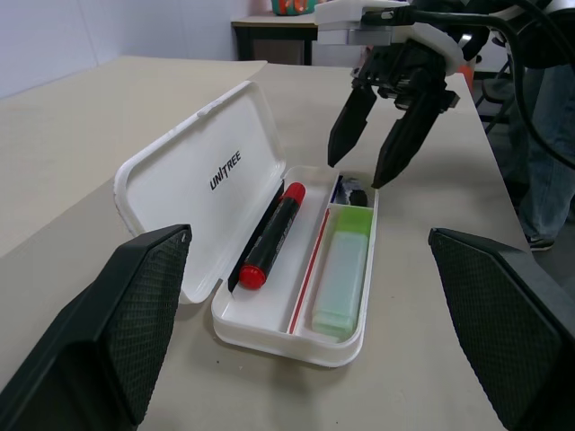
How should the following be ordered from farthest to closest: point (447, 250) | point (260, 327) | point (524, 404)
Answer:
point (260, 327)
point (447, 250)
point (524, 404)

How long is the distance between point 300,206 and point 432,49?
152 millimetres

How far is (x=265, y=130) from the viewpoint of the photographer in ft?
0.972

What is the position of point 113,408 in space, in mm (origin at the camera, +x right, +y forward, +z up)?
(-31, 63, -35)

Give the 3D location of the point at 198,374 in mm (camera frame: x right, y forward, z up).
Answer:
(-45, 181, -82)

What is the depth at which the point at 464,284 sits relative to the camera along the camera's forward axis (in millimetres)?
85

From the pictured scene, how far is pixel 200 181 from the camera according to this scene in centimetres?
21.1

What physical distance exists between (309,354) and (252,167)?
0.491 ft

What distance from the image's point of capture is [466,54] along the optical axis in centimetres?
23.8

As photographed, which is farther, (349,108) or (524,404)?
(349,108)

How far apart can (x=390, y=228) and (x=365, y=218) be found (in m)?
0.034

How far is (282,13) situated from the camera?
1.268 meters

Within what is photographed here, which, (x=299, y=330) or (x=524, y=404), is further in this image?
(x=299, y=330)

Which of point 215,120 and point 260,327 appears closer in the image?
point 260,327

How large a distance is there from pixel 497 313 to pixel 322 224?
7.55 inches

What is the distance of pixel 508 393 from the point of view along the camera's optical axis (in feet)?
0.222

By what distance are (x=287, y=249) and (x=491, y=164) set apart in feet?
0.817

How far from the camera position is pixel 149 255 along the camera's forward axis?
0.246ft

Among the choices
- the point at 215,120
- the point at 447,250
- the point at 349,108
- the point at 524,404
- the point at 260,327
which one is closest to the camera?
the point at 524,404

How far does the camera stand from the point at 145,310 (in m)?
0.070

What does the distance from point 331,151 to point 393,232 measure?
87 mm

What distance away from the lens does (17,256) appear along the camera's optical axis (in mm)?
264

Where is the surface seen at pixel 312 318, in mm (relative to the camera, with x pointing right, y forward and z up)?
(16, 205, -59)
